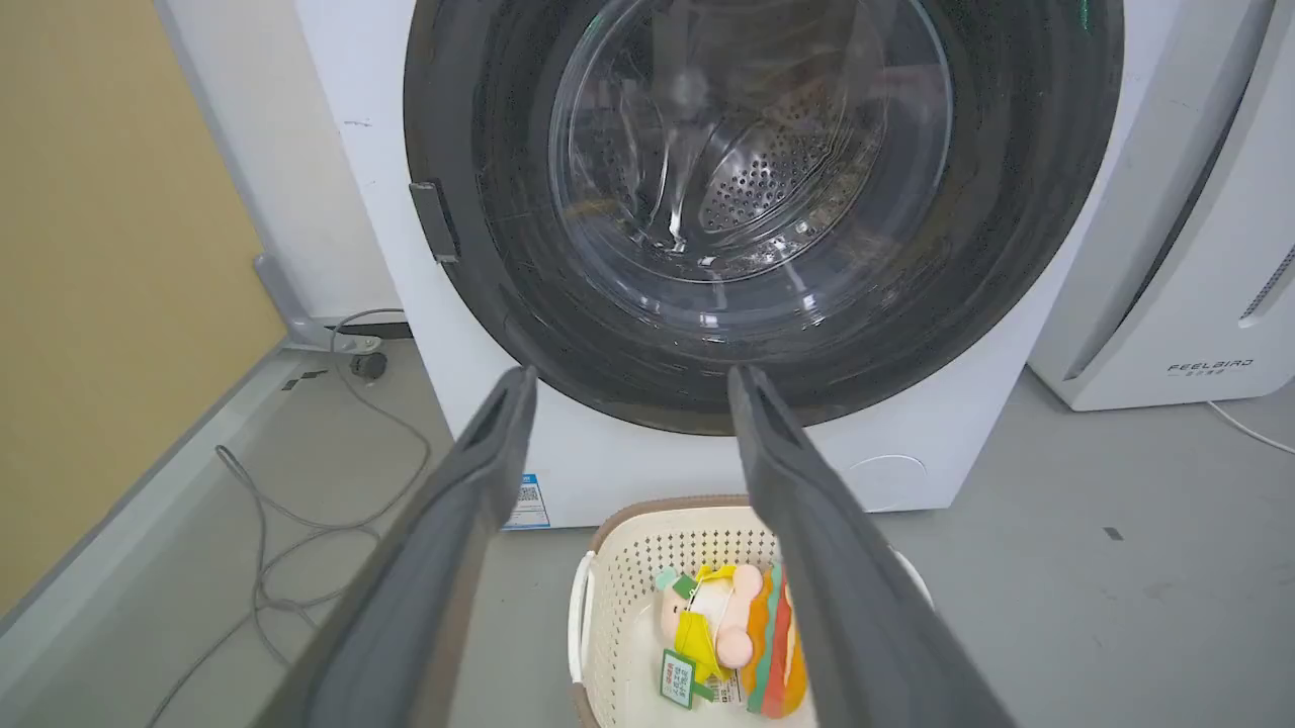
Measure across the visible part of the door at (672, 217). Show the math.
Physical size ≈ 46.3 cm
Endpoints: (443, 217), (1074, 217)
Size in the image = 1074 − 443 = 631 px
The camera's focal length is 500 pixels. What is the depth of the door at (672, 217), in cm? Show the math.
Distance = focal length × physical size ÷ size in the image = 500 × 46.3 ÷ 631 = 36.7 cm
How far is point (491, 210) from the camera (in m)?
0.375
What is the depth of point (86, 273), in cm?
63.7
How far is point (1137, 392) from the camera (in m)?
0.736
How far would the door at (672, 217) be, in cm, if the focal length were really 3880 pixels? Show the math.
Distance = focal length × physical size ÷ size in the image = 3880 × 46.3 ÷ 631 = 284.7 cm
